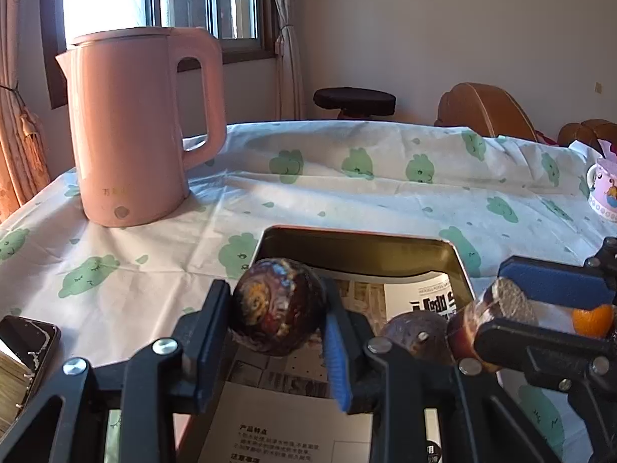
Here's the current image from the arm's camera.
width of the dark mottled round fruit at column 279, row 306 in scene	3.3 cm
distance from camera to the open tin box	22.9 cm
the dark mottled round fruit at column 279, row 306 camera depth	9.5 cm
